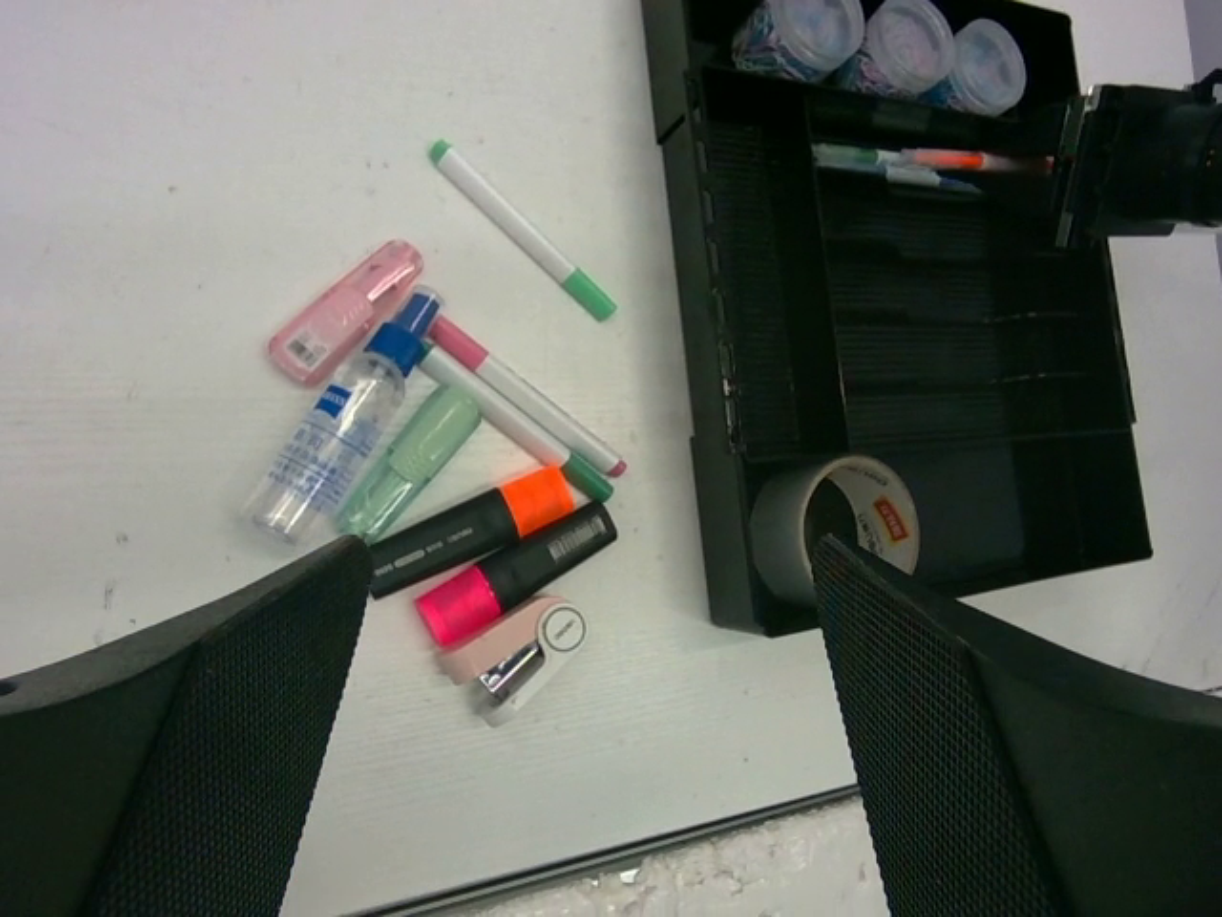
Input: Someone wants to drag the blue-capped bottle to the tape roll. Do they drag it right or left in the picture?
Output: right
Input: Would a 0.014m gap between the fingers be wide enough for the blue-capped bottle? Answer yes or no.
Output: no
